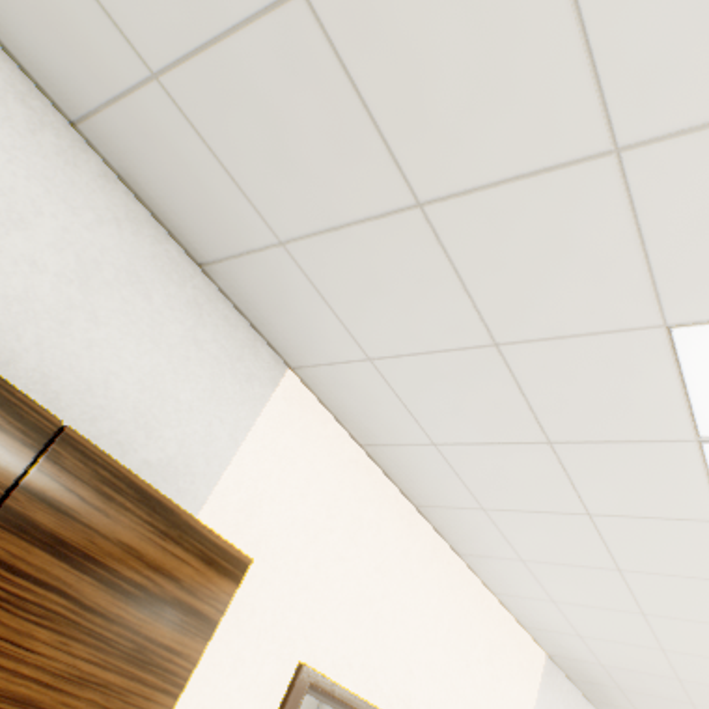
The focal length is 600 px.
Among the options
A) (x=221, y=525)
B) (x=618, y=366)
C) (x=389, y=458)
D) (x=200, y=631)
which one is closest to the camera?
(x=200, y=631)

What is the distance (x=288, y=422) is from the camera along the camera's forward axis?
236 cm

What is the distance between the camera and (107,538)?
1361 mm

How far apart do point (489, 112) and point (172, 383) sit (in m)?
1.27

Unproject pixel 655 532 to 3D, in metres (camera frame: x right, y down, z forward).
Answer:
(1.22, 0.72, 2.19)

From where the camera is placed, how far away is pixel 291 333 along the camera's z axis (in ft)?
7.24

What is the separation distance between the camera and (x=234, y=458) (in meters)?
2.15

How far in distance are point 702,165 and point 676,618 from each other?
247cm

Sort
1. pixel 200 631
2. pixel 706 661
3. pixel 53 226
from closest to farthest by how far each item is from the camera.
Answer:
pixel 200 631, pixel 53 226, pixel 706 661

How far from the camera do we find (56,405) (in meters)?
1.75

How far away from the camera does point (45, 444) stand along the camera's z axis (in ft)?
4.33

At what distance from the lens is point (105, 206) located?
1938 mm

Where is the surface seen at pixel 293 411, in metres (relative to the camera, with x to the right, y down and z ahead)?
(-0.22, 0.23, 2.38)

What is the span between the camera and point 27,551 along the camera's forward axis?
4.09ft

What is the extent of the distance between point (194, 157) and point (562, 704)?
432 cm

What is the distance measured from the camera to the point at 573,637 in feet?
11.2

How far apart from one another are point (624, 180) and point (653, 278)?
10.9 inches

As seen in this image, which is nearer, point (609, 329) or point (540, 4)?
point (540, 4)

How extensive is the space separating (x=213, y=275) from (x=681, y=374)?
4.99ft

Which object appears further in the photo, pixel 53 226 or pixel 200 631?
pixel 53 226

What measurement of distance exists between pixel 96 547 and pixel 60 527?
9cm

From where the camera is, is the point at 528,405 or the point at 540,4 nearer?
the point at 540,4

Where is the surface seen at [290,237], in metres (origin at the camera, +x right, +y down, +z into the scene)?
(-0.17, -0.33, 1.85)
